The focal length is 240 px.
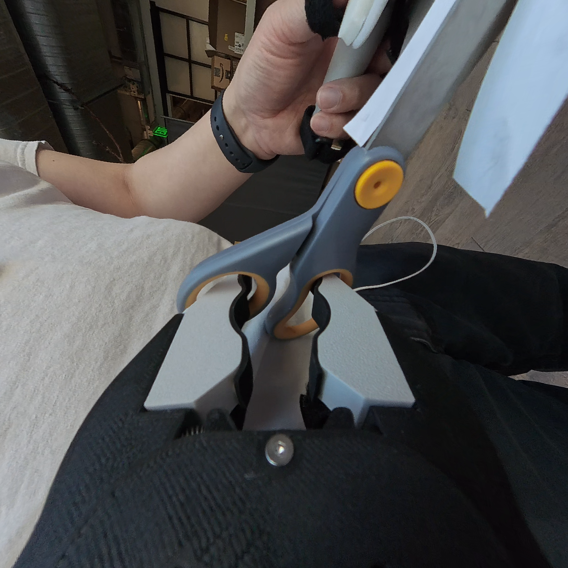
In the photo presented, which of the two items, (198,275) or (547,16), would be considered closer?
(547,16)

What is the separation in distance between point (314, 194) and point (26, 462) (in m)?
3.10

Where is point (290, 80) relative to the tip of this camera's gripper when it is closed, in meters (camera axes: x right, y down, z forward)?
(0.006, -0.125, 0.008)

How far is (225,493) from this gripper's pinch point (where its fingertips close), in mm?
121

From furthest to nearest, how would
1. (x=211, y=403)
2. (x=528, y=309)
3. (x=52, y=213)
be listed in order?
(x=528, y=309)
(x=52, y=213)
(x=211, y=403)

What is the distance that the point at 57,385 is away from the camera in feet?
0.45

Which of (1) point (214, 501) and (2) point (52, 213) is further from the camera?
(2) point (52, 213)

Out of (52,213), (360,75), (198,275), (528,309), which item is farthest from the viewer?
(528,309)

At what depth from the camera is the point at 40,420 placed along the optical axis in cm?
12.7

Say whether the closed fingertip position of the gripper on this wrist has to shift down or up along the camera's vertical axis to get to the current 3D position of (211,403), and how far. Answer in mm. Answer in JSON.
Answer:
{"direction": "down", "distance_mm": 46}

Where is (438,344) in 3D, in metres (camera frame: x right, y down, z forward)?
(0.183, 0.071, 0.283)

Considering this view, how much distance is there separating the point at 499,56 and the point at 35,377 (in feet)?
0.80

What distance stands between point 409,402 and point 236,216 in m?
3.24

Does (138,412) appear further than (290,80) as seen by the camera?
No

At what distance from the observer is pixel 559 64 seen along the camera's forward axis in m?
0.05

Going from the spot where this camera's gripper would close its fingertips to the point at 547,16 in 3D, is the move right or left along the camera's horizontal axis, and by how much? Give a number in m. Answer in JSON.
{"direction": "right", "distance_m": 0.061}

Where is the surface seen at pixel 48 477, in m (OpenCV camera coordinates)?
(-0.116, 0.095, 0.117)

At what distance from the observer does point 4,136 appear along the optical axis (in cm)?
163.2

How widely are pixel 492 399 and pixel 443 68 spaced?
0.27 metres

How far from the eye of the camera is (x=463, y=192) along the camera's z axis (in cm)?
104.8

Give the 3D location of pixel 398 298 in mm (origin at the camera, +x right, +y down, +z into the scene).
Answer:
(140, 18, 293)

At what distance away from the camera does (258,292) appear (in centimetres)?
11.2

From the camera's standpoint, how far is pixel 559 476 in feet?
0.59

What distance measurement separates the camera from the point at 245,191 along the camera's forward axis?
2.86m

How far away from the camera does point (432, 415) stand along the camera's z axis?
0.06m

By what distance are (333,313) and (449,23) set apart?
8.9 centimetres

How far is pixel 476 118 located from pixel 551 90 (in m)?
0.02
